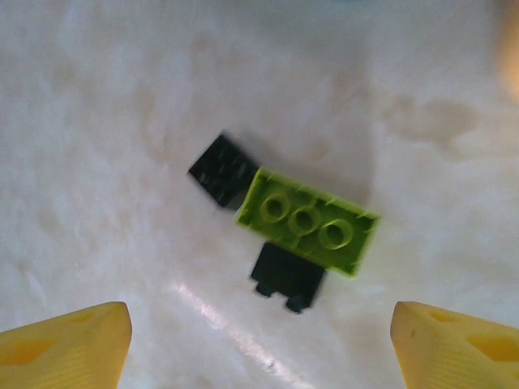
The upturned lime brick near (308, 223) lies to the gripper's right.
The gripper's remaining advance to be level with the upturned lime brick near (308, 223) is 67 millimeters.
